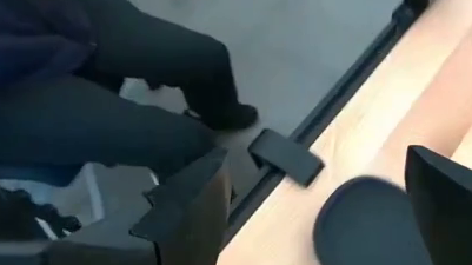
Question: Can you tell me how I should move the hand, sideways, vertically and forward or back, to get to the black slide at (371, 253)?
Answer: right 4.4cm, down 11.2cm, forward 8.5cm

